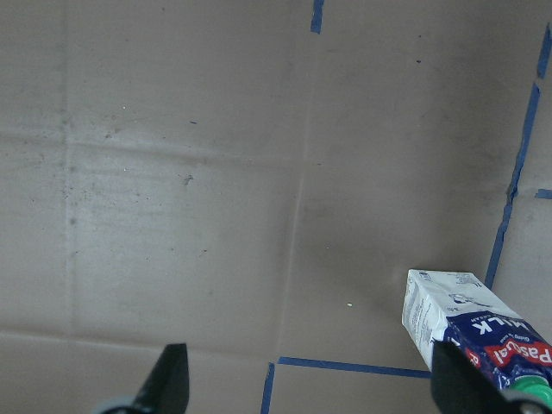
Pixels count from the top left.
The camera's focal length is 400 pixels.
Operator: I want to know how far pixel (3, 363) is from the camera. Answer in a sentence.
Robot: The depth of pixel (3, 363) is 0.49 m.
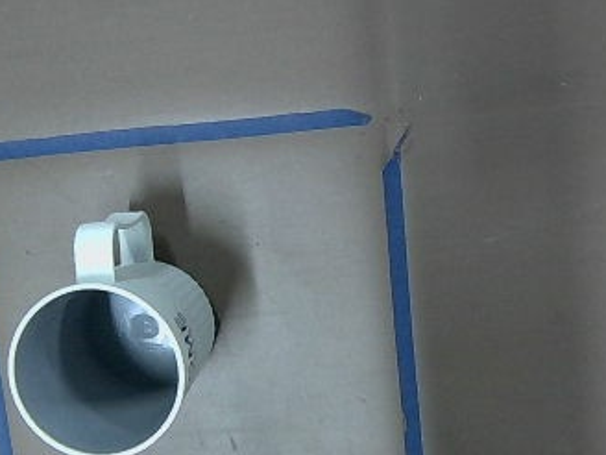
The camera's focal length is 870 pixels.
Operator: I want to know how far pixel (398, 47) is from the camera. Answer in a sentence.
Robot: The depth of pixel (398, 47) is 0.46 m.
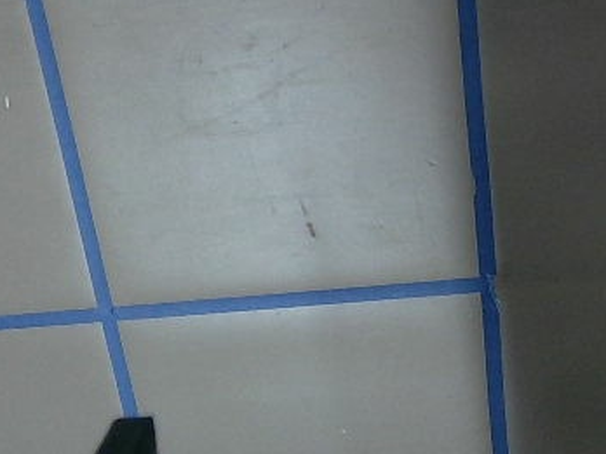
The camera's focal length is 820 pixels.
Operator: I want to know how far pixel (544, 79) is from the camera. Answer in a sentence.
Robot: The depth of pixel (544, 79) is 0.44 m.
